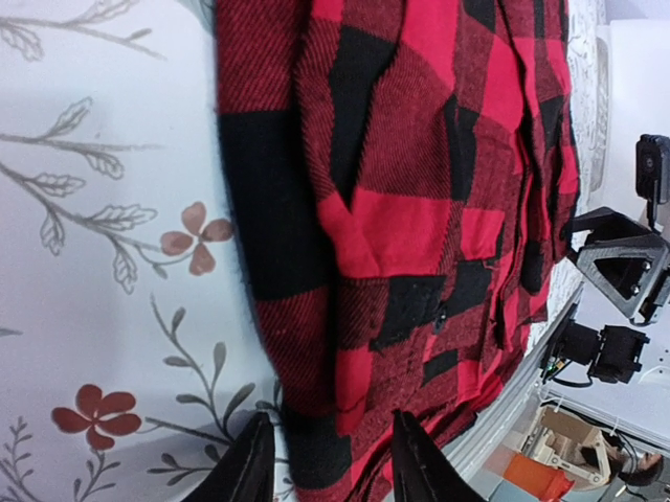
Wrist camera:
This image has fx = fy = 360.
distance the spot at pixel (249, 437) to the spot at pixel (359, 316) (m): 0.040
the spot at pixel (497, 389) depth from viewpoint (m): 0.206
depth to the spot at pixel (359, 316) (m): 0.081
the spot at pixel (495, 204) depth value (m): 0.135
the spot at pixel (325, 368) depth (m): 0.088
